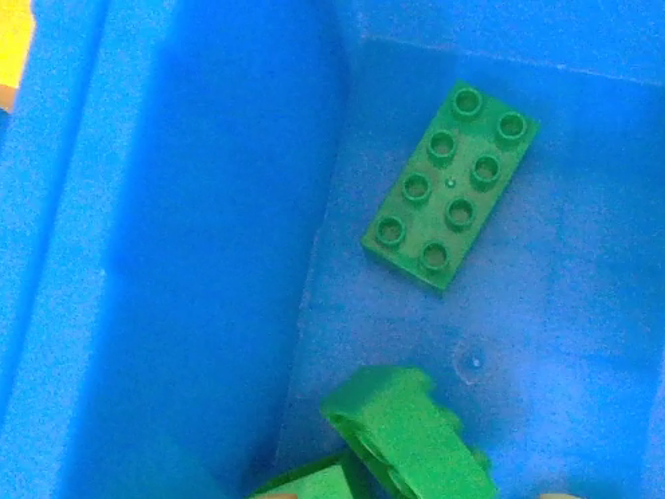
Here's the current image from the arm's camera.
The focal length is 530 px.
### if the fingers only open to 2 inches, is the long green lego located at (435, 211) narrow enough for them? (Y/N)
Y.

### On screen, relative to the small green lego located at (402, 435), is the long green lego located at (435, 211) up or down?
Up.

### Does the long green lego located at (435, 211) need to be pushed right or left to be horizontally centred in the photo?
Left.

